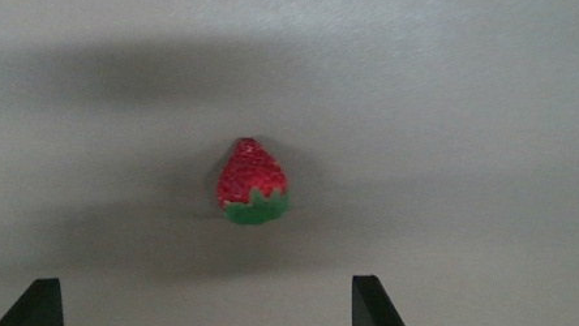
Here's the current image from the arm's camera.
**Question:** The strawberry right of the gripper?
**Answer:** Yes

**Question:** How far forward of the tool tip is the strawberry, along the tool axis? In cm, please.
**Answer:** 5.3

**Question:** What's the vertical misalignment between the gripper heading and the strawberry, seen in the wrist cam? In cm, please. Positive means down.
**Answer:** -1.6

